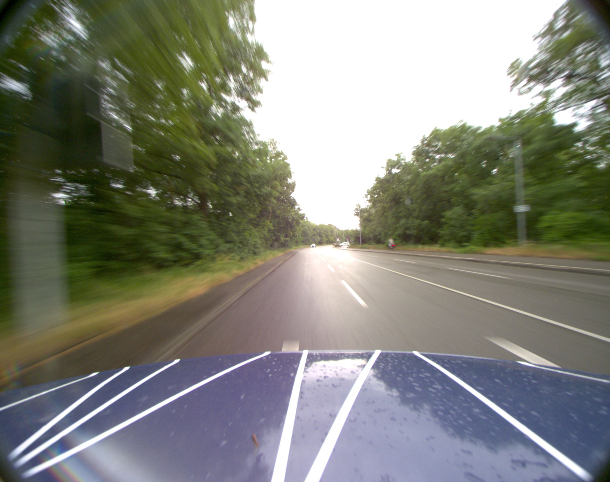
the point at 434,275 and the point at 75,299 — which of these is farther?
the point at 434,275

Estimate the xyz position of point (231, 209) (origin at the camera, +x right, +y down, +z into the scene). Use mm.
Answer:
(-4578, -2065, 13142)

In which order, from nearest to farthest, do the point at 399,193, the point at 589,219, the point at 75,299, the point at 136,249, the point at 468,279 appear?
the point at 75,299 < the point at 136,249 < the point at 468,279 < the point at 589,219 < the point at 399,193

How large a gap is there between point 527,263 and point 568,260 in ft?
5.72

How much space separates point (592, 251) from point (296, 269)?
15.7m

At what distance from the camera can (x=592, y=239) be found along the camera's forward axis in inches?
466

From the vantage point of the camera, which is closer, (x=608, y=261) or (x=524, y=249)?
(x=608, y=261)

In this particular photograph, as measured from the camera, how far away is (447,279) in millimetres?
8570

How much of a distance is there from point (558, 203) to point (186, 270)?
24.3 meters

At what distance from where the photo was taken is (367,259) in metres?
18.7

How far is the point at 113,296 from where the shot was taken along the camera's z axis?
226 inches

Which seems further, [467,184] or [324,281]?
[467,184]

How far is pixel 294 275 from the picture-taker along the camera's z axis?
34.6ft

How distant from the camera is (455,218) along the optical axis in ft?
66.0

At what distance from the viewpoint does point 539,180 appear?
55.7 ft

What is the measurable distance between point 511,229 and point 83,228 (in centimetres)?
2550

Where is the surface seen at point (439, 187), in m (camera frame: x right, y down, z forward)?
(17.17, -7.21, 27.62)

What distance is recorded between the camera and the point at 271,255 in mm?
19946

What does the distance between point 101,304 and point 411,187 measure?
110 ft

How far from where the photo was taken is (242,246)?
48.0 feet

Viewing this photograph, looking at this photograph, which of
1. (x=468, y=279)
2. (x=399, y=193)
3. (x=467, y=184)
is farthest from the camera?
(x=399, y=193)

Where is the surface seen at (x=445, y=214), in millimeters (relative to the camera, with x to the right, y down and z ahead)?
(16482, -3468, 25285)

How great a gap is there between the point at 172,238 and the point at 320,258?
1448 cm
